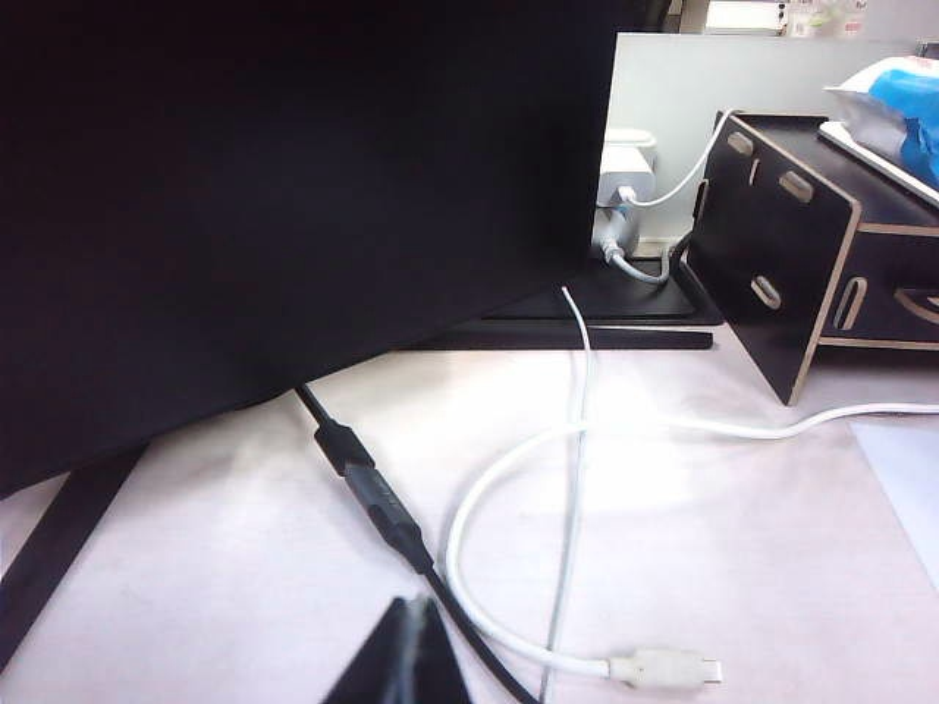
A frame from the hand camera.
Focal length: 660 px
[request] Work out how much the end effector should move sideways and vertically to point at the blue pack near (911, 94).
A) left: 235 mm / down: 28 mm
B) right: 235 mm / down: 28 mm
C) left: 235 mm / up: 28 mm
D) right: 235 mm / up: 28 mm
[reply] D) right: 235 mm / up: 28 mm
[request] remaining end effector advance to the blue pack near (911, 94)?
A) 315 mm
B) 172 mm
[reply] A) 315 mm
